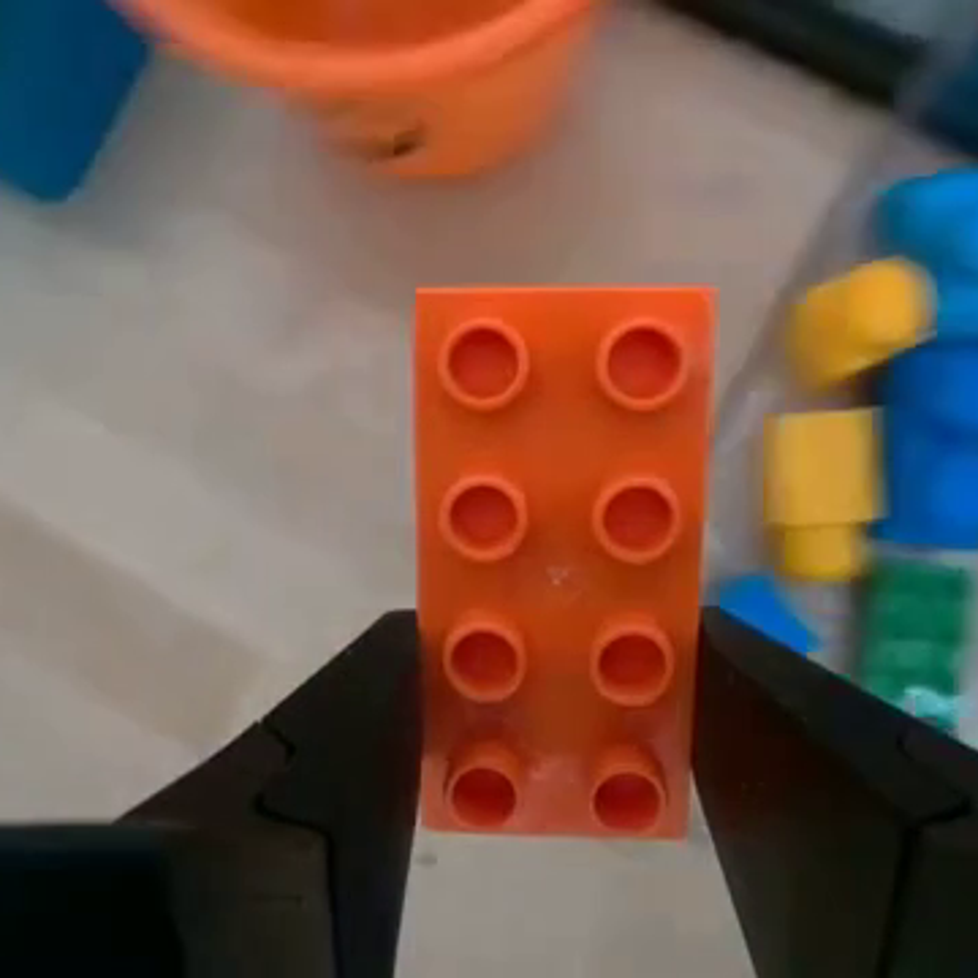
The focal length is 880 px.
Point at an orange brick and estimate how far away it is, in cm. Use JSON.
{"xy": [563, 370], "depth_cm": 9.1}
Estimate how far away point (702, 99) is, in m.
0.339
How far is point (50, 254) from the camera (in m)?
0.354
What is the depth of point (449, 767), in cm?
10.0
